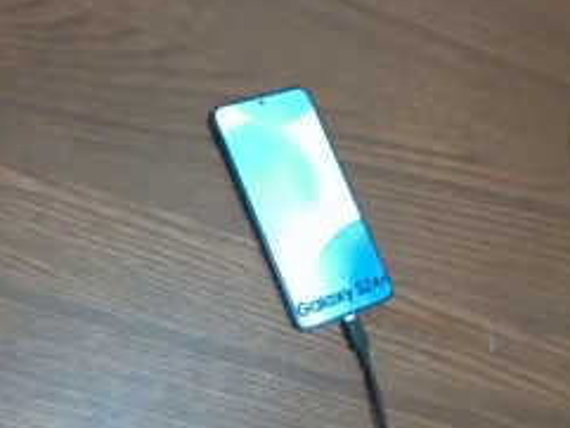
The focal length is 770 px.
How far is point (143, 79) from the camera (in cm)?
49.5
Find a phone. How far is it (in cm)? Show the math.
Position in the image: (268, 131)
Endpoints: (257, 98), (347, 312)
Span in the image = √((347 − 257)² + (312 − 98)²) = 232 px
Actual span ≈ 15.3 cm
Depth = focal length × actual span ÷ span in the image = 770 × 15.3 ÷ 232 = 50.8 cm
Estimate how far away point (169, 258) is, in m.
0.474
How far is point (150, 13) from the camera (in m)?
0.508
